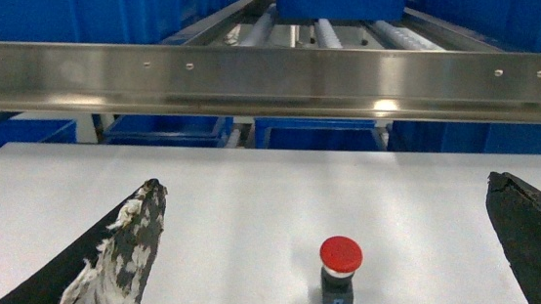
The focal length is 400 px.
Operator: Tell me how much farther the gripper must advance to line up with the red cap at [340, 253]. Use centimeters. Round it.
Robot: 16 cm
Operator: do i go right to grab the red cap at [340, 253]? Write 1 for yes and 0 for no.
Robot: 1
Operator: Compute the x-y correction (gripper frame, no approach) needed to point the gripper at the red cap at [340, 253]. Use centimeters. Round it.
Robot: right 3 cm; down 23 cm
